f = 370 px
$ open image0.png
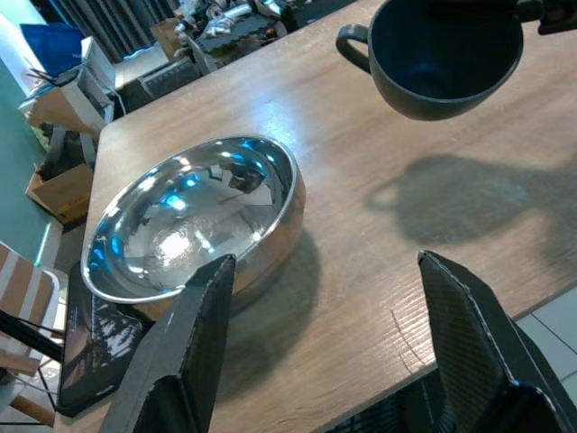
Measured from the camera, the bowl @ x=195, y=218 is thirty-two centimetres away.
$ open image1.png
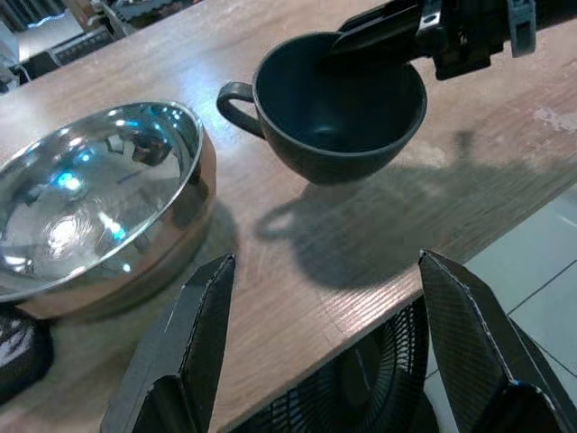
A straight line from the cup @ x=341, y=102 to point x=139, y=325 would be twenty-one centimetres long.
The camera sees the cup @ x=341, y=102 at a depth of twenty-seven centimetres.
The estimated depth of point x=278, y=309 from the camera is twenty-two centimetres.
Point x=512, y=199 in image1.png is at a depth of twenty-four centimetres.
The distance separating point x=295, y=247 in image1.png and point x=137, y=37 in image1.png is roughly fifty-six centimetres.
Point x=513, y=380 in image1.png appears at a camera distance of six centimetres.
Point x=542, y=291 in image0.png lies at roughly twenty-three centimetres from the camera.
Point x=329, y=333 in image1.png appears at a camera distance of twenty-one centimetres.
